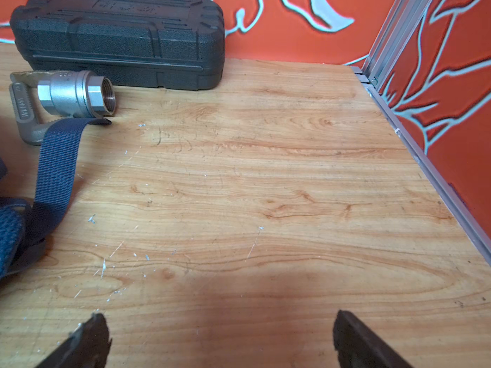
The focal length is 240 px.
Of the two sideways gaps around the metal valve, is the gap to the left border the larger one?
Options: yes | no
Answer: no
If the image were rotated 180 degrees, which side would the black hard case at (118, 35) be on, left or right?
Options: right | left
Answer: right
